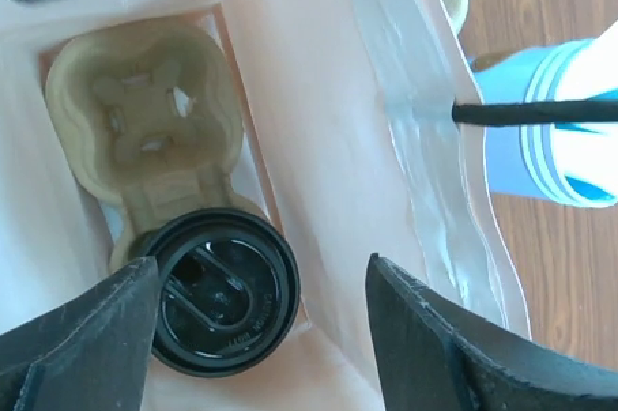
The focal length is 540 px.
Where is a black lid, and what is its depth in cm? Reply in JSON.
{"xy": [229, 306], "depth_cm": 28.8}
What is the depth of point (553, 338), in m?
0.587
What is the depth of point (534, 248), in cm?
55.4
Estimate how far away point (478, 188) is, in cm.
20.1
